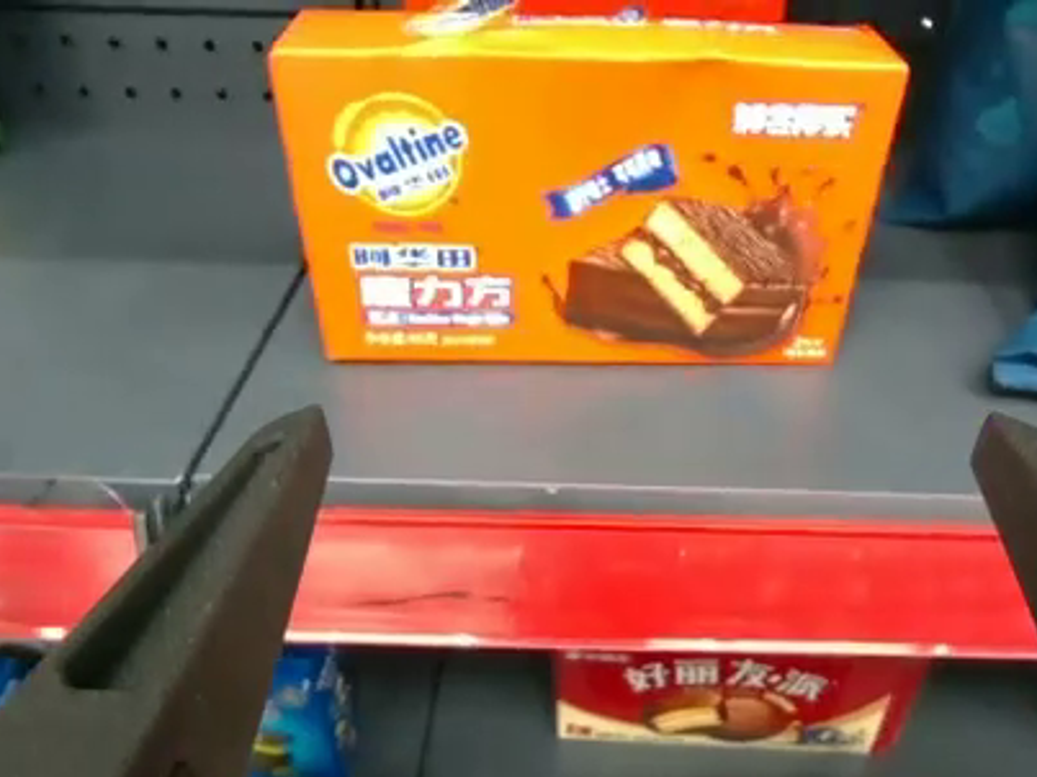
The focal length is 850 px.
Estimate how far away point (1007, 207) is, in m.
0.393
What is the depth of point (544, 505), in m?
0.250
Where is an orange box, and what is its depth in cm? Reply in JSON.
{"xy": [587, 181], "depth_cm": 25.5}
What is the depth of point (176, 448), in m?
0.255
